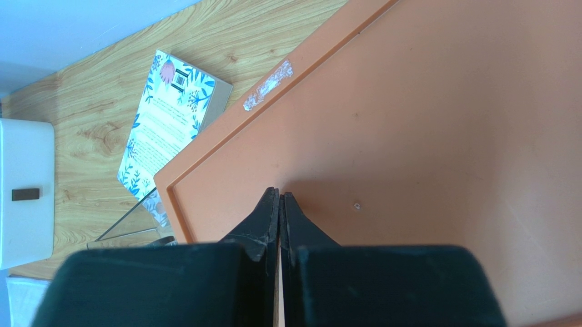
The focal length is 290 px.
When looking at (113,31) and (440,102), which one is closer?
(440,102)

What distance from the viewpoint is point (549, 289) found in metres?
0.102

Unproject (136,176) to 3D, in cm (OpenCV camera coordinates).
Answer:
(-21.3, 2.0, 41.0)

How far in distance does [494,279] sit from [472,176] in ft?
0.130

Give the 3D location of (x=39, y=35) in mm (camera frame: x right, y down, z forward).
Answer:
(-387, -198, 453)

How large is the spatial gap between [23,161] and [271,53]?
0.529 meters

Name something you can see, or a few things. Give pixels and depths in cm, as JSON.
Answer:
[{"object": "orange box", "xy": [423, 122], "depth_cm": 12.2}]

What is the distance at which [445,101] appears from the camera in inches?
4.62

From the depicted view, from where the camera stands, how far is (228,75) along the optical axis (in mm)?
357

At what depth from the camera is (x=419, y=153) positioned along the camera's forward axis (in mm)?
123

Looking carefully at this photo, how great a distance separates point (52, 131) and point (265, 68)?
506 mm

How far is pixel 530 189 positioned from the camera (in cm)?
10.5

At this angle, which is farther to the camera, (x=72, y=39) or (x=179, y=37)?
(x=72, y=39)

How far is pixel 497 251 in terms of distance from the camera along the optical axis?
4.32 inches

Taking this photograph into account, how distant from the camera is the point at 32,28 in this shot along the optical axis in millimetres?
434

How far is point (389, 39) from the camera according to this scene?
0.127 meters

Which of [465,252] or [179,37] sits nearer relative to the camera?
[465,252]
